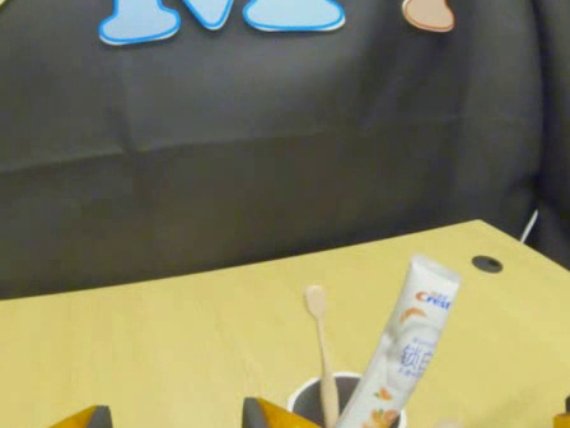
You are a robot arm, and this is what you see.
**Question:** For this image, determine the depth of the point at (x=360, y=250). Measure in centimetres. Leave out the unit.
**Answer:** 73.5

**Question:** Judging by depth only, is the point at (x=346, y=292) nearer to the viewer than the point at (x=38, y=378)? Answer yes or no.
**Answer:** No.

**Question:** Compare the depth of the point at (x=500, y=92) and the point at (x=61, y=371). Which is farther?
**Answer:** point at (x=500, y=92)

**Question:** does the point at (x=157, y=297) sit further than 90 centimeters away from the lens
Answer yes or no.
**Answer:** No.

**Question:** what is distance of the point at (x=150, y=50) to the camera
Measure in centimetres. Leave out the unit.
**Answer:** 55.1

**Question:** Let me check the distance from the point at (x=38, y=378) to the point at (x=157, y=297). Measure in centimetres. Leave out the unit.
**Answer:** 22.3

